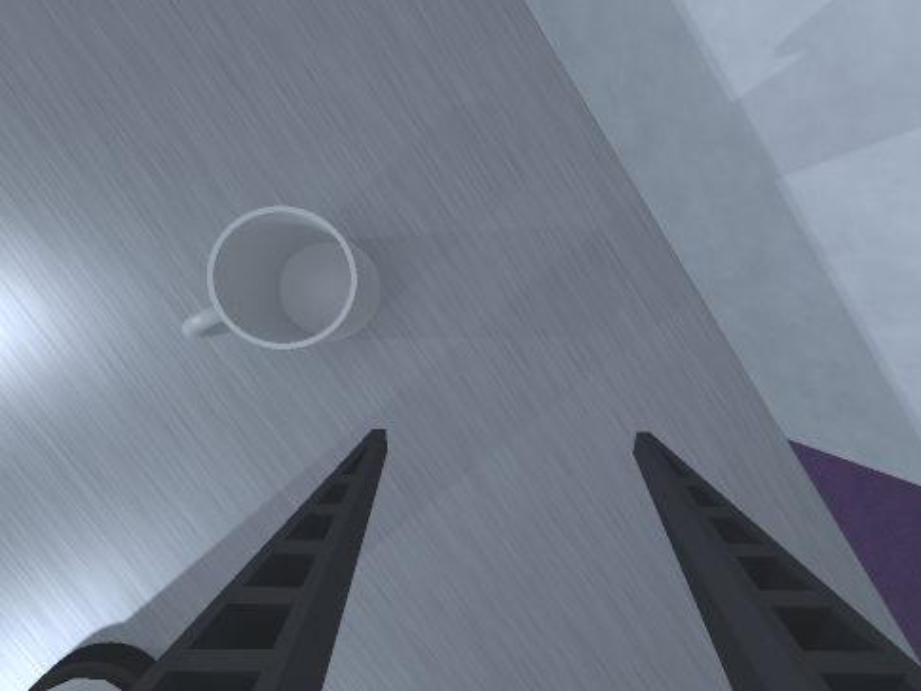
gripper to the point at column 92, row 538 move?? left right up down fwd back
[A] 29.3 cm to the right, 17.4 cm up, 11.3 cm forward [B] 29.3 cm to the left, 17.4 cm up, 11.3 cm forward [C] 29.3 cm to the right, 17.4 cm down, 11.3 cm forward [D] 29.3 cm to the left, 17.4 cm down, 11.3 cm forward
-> D
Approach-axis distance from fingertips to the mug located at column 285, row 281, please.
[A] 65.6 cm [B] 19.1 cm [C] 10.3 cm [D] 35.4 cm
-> B
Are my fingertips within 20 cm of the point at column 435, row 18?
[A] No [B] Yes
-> A
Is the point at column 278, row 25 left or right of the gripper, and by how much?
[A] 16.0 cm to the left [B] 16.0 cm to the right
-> A
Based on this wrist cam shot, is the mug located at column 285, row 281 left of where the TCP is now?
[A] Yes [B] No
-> A
